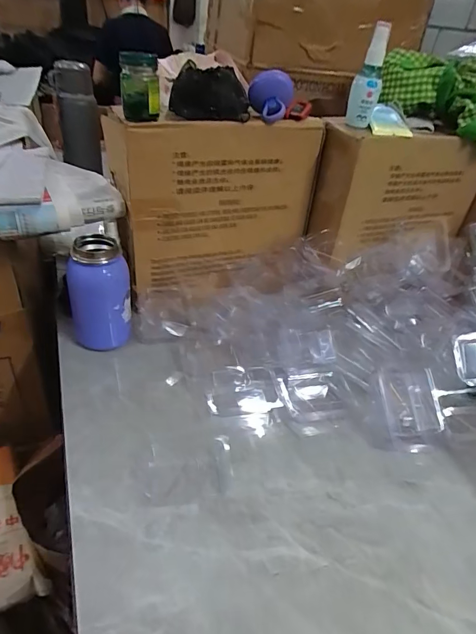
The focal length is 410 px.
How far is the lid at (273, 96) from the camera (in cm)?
52.0
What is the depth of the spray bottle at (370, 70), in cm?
54.0
